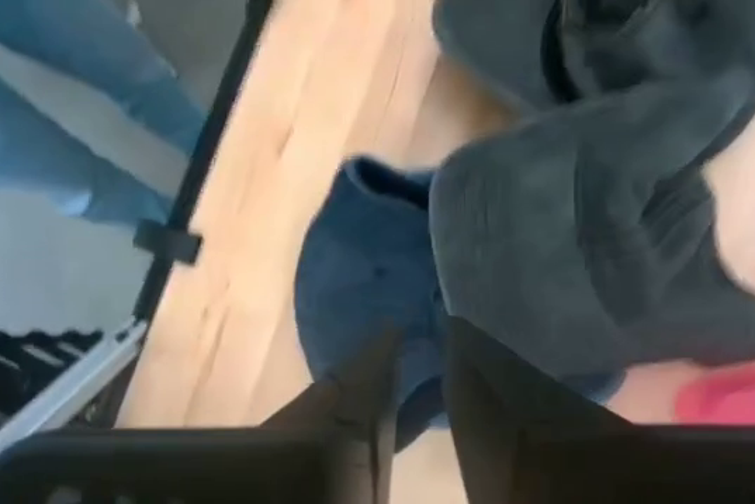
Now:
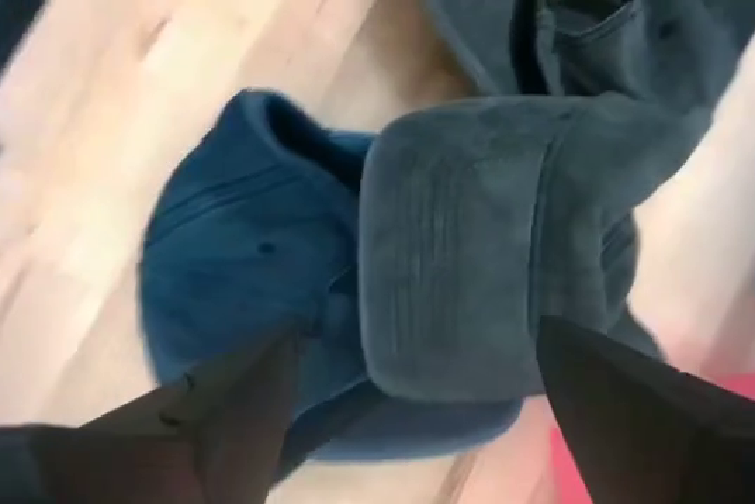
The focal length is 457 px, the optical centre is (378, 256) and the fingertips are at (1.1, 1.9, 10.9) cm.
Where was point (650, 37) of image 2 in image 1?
[682, 24]
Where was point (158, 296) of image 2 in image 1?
[307, 320]
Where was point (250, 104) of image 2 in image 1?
[348, 168]
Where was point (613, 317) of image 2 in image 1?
[671, 269]
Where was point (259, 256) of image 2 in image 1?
[375, 279]
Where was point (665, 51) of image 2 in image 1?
[708, 30]
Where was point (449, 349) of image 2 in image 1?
[523, 322]
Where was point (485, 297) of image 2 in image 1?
[544, 272]
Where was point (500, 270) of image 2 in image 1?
[552, 248]
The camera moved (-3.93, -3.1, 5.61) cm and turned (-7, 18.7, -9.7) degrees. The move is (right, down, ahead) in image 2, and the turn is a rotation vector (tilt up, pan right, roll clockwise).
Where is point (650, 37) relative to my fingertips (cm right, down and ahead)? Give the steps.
In image 1: (682, 24)
Lens distortion: small
Without the rotation = (682, 24) rotated by (7, -18.7, 9.7) degrees = (545, 31)
Shift in x = 545 - 650 = -105 px
Pixels from centre = 545 - 378 = 167 px
Depth = (focal length * move right - pixels from centre * move ahead) / shift = (457 * (-3.93) - 167 * 5.61) / (-105) = (-1796.01 - 936.87) / (-105) = -2732.88 / (-105) = 26.0 cm
Right of the camera ≈ 15.6 cm
Down from the camera ≈ -12.7 cm
From the fingertips = (right, down, depth) - fingertips = (15.6, -12.7, 26.0) - (1.1, 1.9, 10.9) = (14.5, -14.6, 15.1) cm
Would closing now pinch that exact spot? no
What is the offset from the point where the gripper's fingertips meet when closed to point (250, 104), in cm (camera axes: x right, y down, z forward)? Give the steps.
In image 1: (348, 168)
Lens distortion: small
Without the rotation = (348, 168) rotated by (7, -18.7, 9.7) degrees = (209, 81)
Shift in x = 209 - 250 = -41 px
Pixels from centre = 209 - 378 = -169 px
Depth = (focal length * move right - pixels from centre * move ahead) / shift = (457 * (-3.93) - (-169) * 5.61) / (-41) = (-1796.01 - (-948.09)) / (-41) = -847.92 / (-41) = 20.7 cm
Right of the camera = (x - centre x) * depth / focal length = (250 - 378) * 20.7 / 457 = -5.8 cm
Down from the camera = (y - centre y) * depth / focal length = (104 - 256) * 20.7 / 457 = -6.9 cm
From the fingertips = (right, down, depth) - fingertips = (-5.8, -6.9, 20.7) - (1.1, 1.9, 10.9) = (-6.9, -8.8, 9.8) cm
Would closing now pinch that exact spot? no
